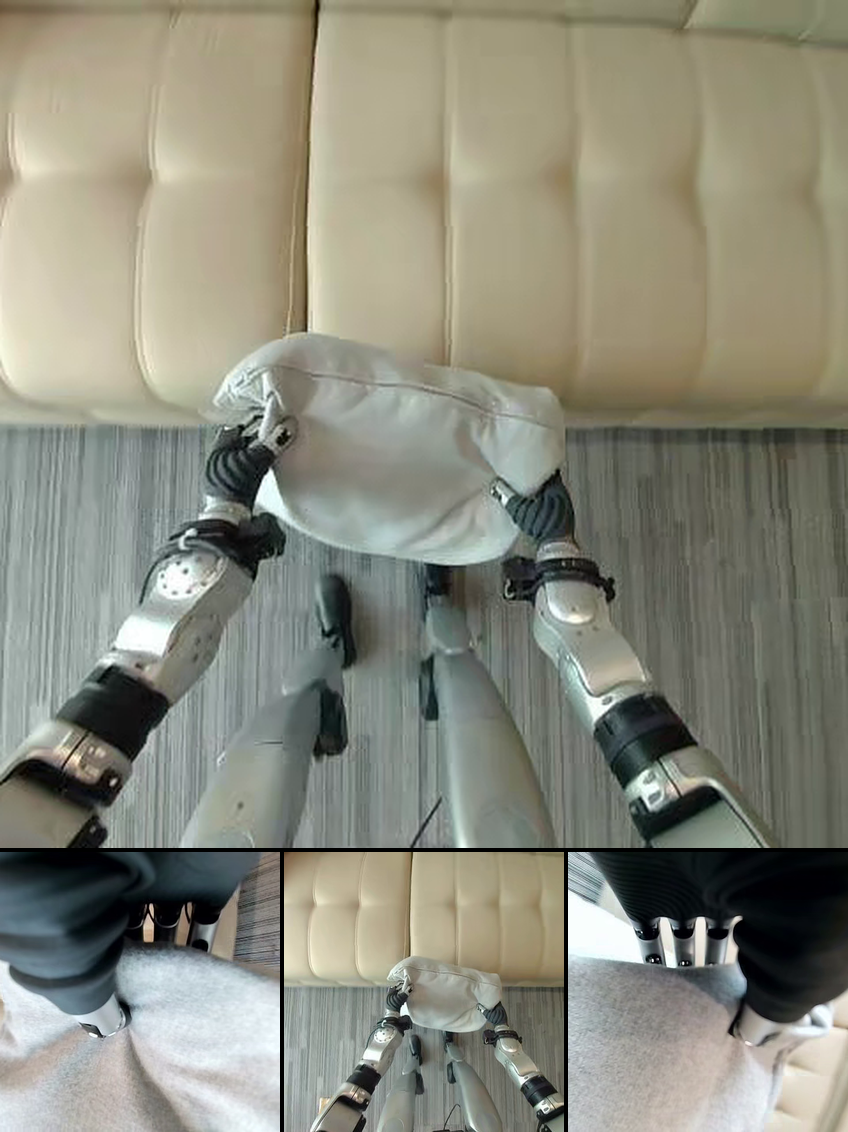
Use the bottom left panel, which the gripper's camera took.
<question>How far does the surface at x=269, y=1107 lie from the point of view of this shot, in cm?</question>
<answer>Depth: 8.8 cm.</answer>
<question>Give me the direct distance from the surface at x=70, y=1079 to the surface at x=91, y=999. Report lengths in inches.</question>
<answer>Estimated: 2.1 in.</answer>
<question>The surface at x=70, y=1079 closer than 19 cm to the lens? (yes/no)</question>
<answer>Yes</answer>
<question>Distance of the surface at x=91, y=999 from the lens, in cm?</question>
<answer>About 7.0 cm from the camera.</answer>
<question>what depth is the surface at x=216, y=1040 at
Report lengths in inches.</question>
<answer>I'd say 3.7 in.</answer>
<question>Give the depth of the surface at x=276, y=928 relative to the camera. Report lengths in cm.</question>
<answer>Somewhere near 59.0 cm.</answer>
